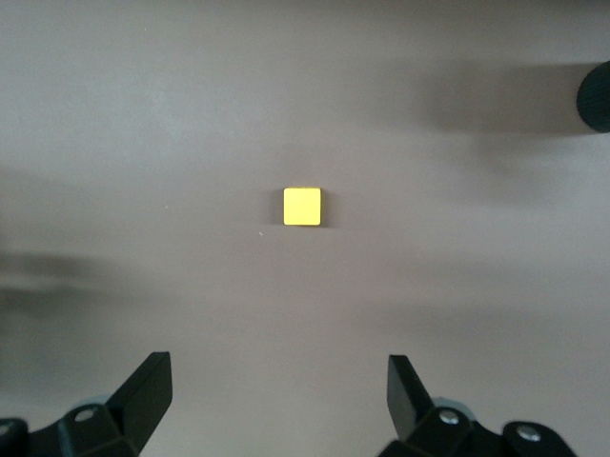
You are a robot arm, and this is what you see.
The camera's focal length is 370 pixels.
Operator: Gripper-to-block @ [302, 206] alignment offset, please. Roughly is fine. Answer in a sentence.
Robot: Pointing the fingers straight at the block @ [302, 206] calls for a shift of 0.01 m to the right and 0.05 m up.
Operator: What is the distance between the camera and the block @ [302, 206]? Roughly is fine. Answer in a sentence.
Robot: The z-distance from the camera to the block @ [302, 206] is 0.50 m.
